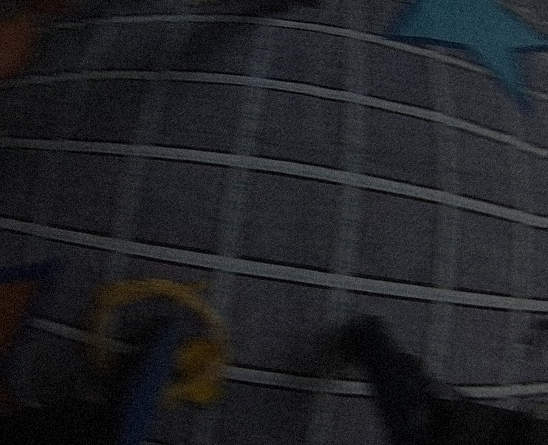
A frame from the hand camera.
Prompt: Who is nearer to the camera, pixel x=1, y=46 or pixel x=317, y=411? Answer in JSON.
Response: {"result": "pixel x=1, y=46"}

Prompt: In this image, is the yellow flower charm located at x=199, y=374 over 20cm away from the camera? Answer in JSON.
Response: {"result": false}

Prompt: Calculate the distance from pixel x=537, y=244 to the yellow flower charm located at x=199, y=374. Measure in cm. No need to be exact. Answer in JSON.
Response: {"result_cm": 16}

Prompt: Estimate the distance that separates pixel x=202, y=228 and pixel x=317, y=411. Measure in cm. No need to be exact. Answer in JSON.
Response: {"result_cm": 8}

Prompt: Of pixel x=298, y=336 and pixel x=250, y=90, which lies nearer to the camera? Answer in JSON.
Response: {"result": "pixel x=298, y=336"}

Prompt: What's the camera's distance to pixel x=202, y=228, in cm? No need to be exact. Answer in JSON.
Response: {"result_cm": 13}

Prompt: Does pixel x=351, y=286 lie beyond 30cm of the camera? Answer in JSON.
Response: {"result": false}

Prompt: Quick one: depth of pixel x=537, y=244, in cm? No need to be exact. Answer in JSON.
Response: {"result_cm": 13}

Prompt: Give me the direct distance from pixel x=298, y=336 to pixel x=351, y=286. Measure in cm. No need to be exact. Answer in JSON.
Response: {"result_cm": 3}

